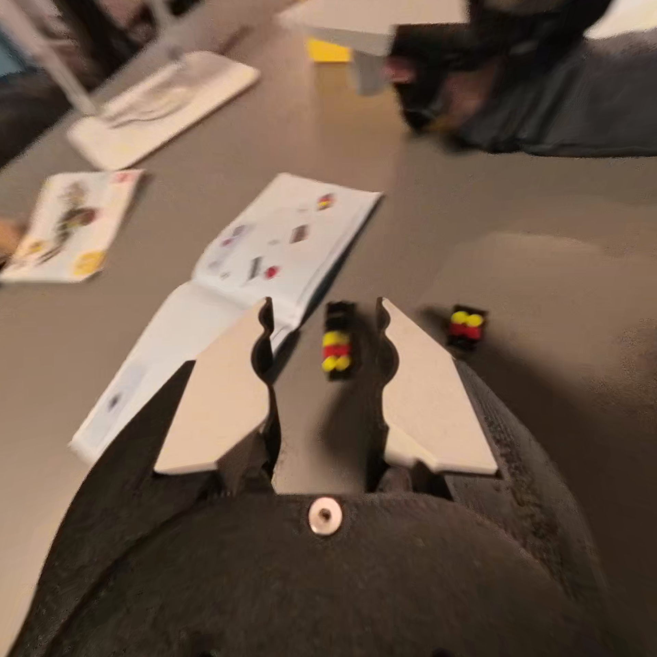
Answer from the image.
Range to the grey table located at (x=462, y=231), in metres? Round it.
0.21
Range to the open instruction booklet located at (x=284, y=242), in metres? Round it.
0.22
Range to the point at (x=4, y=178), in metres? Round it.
0.35
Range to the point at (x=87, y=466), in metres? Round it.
0.18
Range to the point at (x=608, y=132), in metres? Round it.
0.20
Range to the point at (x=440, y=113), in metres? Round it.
0.23
